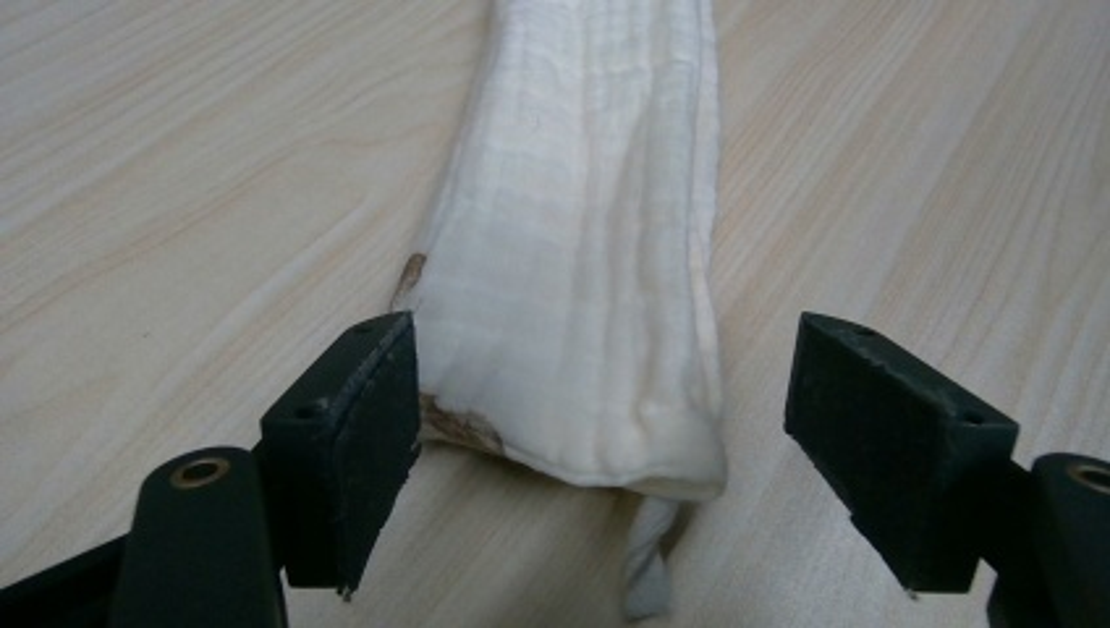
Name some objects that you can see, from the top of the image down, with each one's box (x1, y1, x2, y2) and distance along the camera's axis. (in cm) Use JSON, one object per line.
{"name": "white cloth", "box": [395, 0, 725, 500], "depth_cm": 14.1}
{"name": "white cloth", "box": [623, 497, 681, 620], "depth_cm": 11.4}

